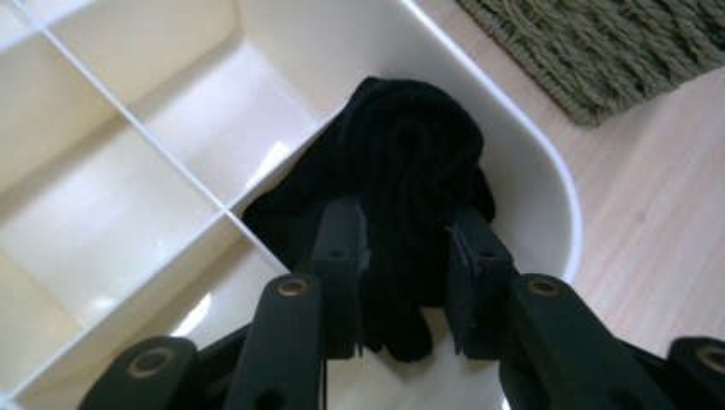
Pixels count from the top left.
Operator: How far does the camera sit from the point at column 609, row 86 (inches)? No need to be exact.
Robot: 6 in
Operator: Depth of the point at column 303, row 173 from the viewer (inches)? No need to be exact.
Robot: 3 in
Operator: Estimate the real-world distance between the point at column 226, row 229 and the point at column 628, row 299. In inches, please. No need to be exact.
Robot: 7 in
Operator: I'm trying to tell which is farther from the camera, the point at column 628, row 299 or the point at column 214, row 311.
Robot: the point at column 628, row 299
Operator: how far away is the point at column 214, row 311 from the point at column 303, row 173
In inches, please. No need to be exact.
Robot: 3 in
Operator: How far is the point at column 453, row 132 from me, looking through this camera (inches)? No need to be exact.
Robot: 3 in
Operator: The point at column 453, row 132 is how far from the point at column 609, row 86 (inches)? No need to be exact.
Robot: 5 in
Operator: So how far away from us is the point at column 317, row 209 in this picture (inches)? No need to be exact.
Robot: 3 in
